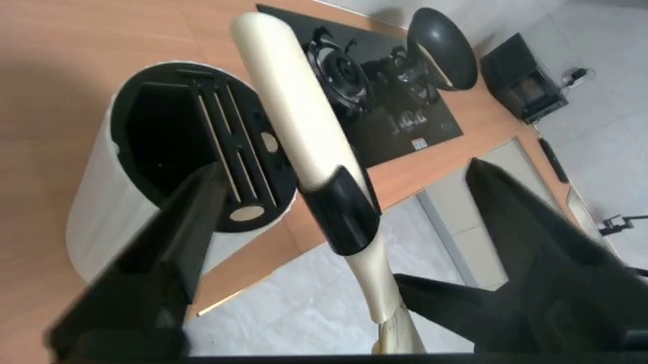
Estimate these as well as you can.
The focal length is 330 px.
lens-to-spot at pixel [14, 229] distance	293mm.
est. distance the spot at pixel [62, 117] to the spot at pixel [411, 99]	954mm.
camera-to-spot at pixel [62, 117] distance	358mm.
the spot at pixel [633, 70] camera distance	2028mm.
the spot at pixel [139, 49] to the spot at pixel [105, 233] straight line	337mm.
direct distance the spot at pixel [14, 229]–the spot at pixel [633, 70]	2930mm.
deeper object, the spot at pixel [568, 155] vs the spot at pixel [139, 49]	The spot at pixel [568, 155].
